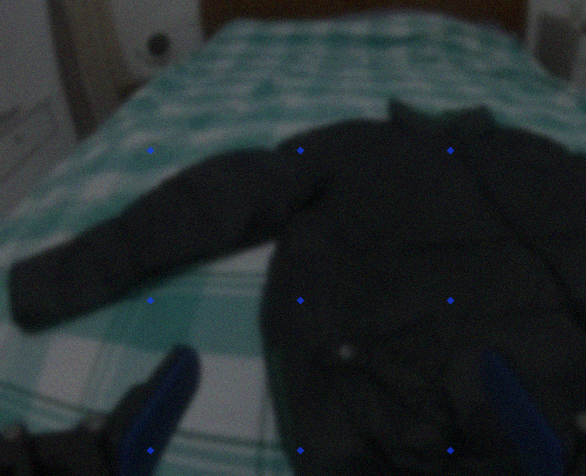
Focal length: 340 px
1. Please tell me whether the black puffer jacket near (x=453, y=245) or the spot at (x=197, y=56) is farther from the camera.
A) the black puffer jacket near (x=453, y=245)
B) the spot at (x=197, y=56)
B
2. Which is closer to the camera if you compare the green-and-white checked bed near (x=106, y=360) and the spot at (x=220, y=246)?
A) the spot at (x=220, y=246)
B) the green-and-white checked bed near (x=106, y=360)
B
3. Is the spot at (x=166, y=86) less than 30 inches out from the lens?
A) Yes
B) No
B
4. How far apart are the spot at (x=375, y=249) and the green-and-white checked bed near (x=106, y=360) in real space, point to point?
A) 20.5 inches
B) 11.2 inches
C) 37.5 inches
B
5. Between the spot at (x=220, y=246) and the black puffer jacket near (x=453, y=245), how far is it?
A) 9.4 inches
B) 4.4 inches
A
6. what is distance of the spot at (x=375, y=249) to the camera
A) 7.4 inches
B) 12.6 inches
B
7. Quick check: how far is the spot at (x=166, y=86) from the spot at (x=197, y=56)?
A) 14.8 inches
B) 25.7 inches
A
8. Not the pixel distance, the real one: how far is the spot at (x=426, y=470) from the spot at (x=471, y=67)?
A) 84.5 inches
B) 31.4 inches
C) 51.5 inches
C
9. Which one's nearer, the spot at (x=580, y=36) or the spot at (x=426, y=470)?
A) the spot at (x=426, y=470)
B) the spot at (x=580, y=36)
A
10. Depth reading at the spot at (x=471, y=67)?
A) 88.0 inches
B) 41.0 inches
B
